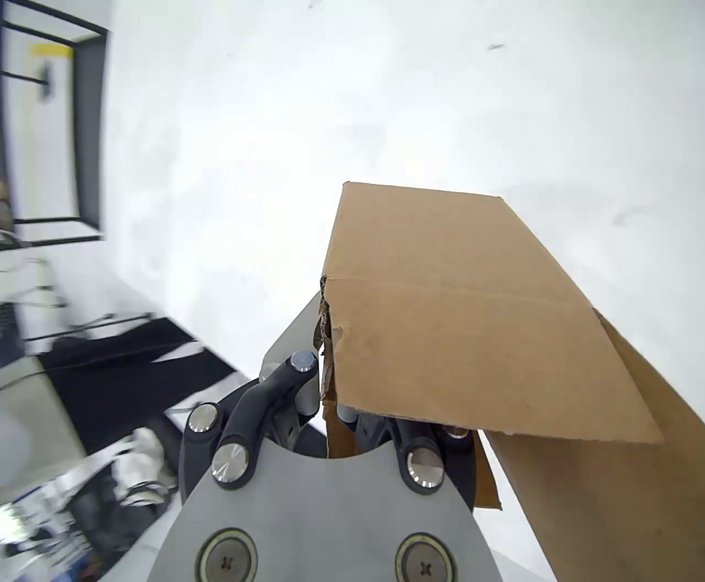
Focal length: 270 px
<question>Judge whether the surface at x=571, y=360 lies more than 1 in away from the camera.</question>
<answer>Yes</answer>
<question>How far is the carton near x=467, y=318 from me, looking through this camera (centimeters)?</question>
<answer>I'd estimate 7.0 cm.</answer>
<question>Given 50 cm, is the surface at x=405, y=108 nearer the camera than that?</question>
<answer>Yes</answer>
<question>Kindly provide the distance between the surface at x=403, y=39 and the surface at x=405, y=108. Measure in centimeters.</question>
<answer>Best guess: 5.6 cm.</answer>
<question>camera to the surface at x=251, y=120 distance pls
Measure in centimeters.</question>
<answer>The surface at x=251, y=120 sits about 30.0 cm away.</answer>
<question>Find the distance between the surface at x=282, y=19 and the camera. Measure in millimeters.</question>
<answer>Roughly 254 mm.</answer>
